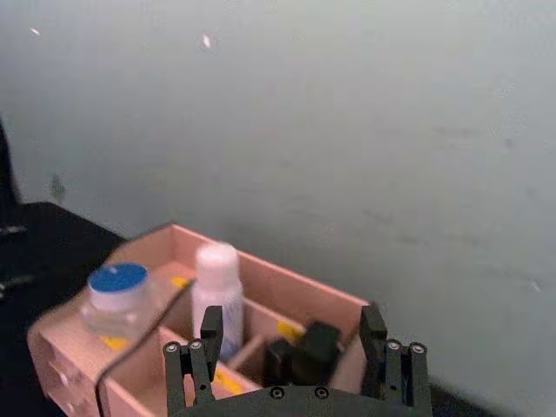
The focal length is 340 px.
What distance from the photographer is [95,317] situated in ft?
1.039

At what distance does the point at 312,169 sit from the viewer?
414mm

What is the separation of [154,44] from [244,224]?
291 mm

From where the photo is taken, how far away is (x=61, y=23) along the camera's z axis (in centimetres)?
59.1

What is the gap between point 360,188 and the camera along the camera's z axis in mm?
388

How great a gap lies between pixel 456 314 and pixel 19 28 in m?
0.894

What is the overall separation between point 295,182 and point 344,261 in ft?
0.382

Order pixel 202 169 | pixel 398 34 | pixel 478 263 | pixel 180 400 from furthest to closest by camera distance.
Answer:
pixel 202 169
pixel 478 263
pixel 398 34
pixel 180 400

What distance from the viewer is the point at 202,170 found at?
51.6 centimetres

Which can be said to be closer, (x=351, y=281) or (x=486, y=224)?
(x=486, y=224)

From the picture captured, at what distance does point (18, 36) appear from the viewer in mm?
676

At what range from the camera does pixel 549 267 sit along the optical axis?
0.311 meters

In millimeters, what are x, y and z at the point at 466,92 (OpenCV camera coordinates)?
(171, -104, 304)

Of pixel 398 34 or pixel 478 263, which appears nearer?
pixel 398 34

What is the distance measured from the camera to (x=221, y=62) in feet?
1.433

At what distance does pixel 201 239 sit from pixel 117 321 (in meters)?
0.135

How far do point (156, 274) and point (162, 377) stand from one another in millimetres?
136

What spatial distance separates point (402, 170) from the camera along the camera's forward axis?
0.356 meters

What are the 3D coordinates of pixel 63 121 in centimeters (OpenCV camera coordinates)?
(-42.9, -17.8, 68.7)

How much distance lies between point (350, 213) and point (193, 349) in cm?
30.0

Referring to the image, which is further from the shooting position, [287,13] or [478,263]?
[287,13]

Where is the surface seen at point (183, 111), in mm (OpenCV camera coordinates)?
(-134, -142, 500)

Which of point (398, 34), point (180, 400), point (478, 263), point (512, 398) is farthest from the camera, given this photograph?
point (512, 398)
